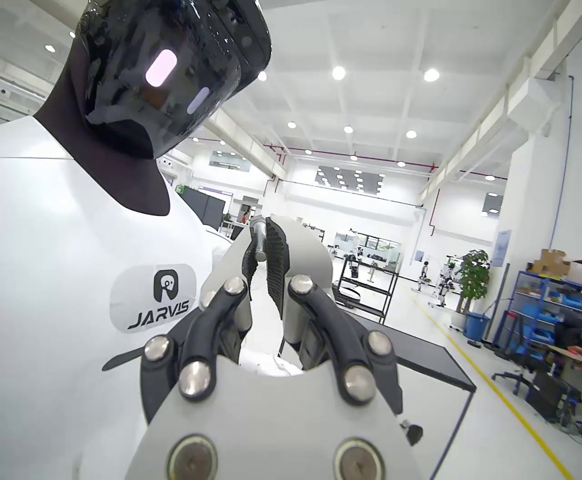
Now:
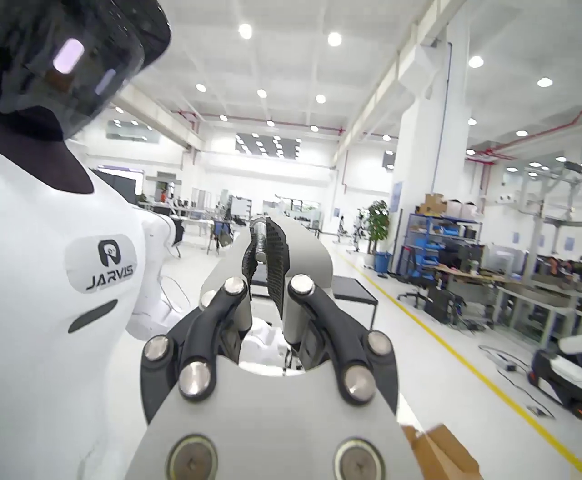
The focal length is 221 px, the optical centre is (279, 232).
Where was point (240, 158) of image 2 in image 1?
[319, 190]
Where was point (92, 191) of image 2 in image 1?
[166, 213]
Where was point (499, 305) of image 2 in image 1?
out of view
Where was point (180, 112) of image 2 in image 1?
[270, 146]
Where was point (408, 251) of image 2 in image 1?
[513, 318]
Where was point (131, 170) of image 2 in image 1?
[223, 192]
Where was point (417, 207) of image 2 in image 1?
[530, 264]
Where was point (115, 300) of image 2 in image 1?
hidden
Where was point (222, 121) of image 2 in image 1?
[306, 155]
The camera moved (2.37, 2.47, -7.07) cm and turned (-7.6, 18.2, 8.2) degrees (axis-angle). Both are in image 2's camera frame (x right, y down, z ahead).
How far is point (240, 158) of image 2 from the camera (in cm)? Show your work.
Match in image 1: (319, 190)
Lens distortion: small
Without the rotation = (319, 190) rotated by (7.6, -18.2, -8.2) degrees = (240, 158)
Disparity in x = 240 - 240 = 0 px, too small to triangulate
Depth ≈ 671.3 cm
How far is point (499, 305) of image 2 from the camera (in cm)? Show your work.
Match in image 1: out of view, so can't triangulate
Depth ≈ 305.4 cm
